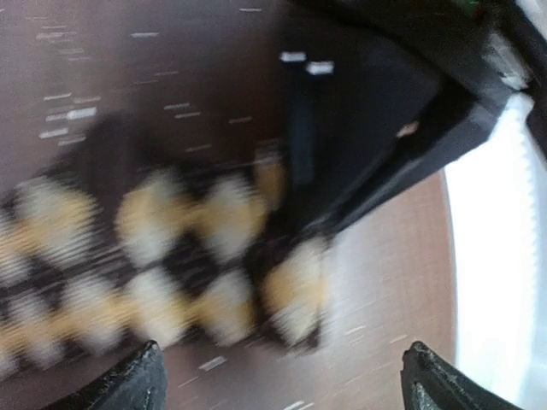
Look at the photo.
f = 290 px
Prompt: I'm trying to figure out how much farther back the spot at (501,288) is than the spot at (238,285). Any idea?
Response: 6.5 cm

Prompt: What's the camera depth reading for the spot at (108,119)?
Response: 10.1 cm

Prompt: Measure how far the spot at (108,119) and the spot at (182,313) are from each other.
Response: 8.7 cm

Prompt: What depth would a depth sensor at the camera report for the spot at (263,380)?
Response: 12.2 cm

